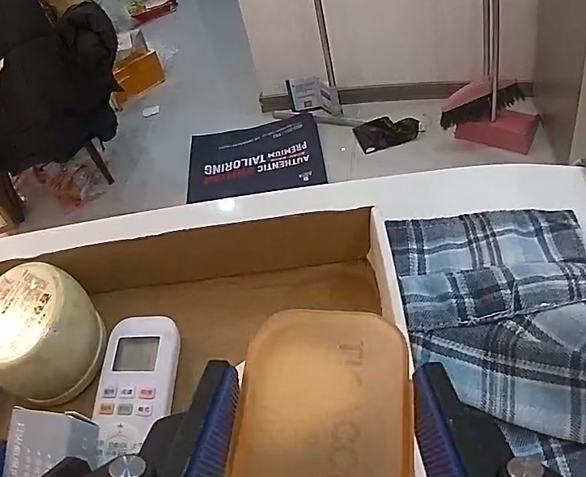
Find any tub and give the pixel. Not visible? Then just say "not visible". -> x=38, y=329
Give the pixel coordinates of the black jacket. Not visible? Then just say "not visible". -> x=6, y=61
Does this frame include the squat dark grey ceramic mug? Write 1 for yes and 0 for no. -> 0
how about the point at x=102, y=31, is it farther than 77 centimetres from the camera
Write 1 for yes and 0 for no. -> 1
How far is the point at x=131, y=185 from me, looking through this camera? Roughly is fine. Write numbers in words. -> One hundred sixty-two centimetres.
